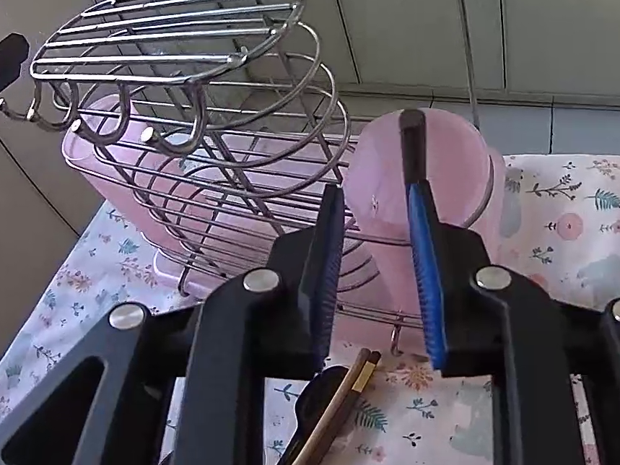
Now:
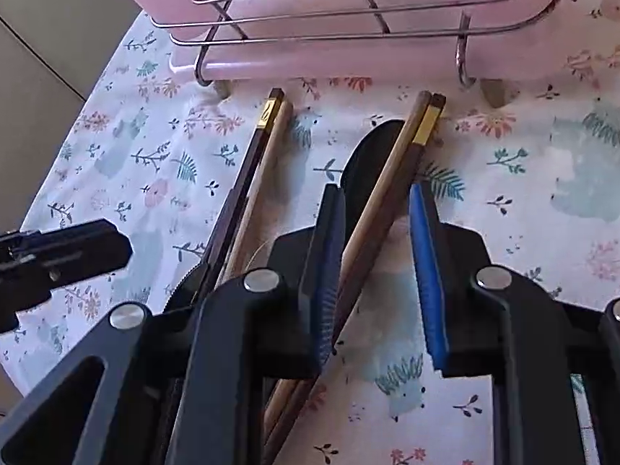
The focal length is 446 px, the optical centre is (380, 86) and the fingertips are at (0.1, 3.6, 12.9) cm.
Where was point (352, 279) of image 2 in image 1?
out of view
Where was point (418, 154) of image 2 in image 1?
[355, 397]
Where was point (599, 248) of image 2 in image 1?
out of view
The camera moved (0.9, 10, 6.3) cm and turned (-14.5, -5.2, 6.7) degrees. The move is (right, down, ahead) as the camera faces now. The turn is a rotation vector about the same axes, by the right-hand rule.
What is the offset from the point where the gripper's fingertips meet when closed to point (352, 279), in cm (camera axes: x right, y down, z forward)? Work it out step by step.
In image 1: out of view, so can't triangulate
Depth by eye: about 17.9 cm
Right of the camera: about -1.2 cm
Down from the camera: about 8.3 cm
From the fingertips = (right, down, depth) - fingertips = (-1.2, 8.3, 17.9) - (0.1, 3.6, 12.9) = (-1.3, 4.7, 5.0) cm
If I closed now, would that point be between the fingertips? no
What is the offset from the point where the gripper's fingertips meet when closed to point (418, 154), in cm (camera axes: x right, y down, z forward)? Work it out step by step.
In image 1: (355, 397)
Lens distortion: too large to triangulate
Depth by eye: about 21.1 cm
Right of the camera = (x - centre x) * depth / focal length = (418 - 380) * 21.1 / 446 = 1.8 cm
Down from the camera = (y - centre y) * depth / focal length = (154 - 86) * 21.1 / 446 = 3.2 cm
From the fingertips = (right, down, depth) - fingertips = (1.8, 3.2, 21.1) - (0.1, 3.6, 12.9) = (1.7, -0.4, 8.2) cm
If I closed now, would that point be between the fingertips? no
